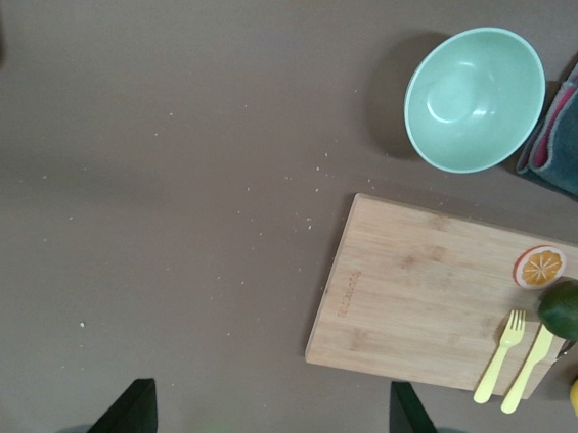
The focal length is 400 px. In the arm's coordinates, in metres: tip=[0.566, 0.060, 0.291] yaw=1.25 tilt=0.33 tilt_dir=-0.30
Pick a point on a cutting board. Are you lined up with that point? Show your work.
Cutting board: at (421, 291)
Spot straight below the gripper: (288, 185)
Error right in the picture: about 0.157 m
Error up in the picture: about -0.128 m
Picture right, in the arm's axes = (cos(yaw), sin(yaw)) = (cos(1.25), sin(1.25)) = (0.315, 0.949)
Picture up, in the arm's axes = (-sin(yaw), cos(yaw)) = (-0.949, 0.315)
Move = error right * picture right + error up * picture up = 0.157 * (0.315, 0.949) + (-0.128) * (-0.949, 0.315) = (0.171, 0.109) m
Target = tip + move = (0.566, 0.060) + (0.171, 0.109) = (0.737, 0.169) m
Distance to move = sqrt(0.171^2 + 0.109^2) = 0.203 m
Lined up (within 0.02 m)? 0.203 >= 0.02, so no
